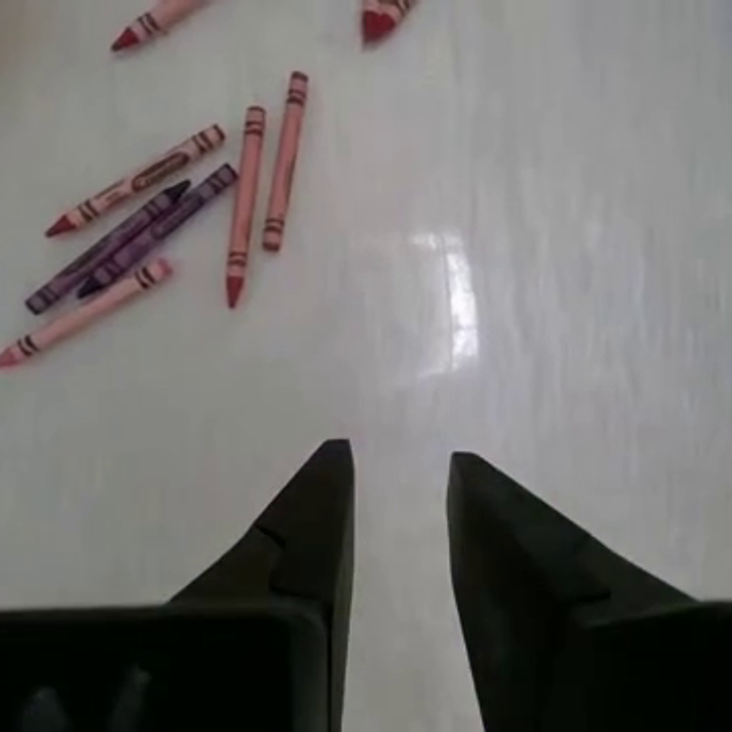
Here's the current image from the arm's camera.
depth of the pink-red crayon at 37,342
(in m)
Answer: 0.311
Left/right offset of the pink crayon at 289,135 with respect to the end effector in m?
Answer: left 0.035
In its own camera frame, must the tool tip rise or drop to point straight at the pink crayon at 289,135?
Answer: up
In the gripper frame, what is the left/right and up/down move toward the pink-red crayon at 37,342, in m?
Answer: left 0.154, then down 0.043
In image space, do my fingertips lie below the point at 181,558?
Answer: no
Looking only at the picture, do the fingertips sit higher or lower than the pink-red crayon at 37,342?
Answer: lower
